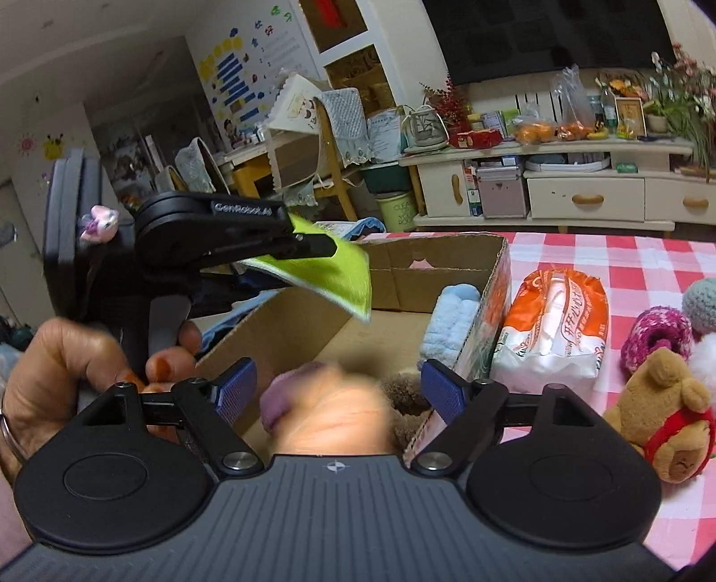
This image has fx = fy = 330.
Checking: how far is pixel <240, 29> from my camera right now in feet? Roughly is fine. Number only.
7
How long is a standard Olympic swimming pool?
A standard Olympic swimming pool is 50 metres long.
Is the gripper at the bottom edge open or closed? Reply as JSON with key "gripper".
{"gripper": "open"}
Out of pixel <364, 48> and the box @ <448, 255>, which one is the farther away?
pixel <364, 48>
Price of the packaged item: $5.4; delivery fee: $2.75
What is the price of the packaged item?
The packaged item costs $5.4.
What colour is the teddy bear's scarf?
The teddy bear's scarf is red.
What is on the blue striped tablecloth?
The tablecloth is actually pink and white checked, and it has a cardboard box, an orange and white package and soft toys on it.
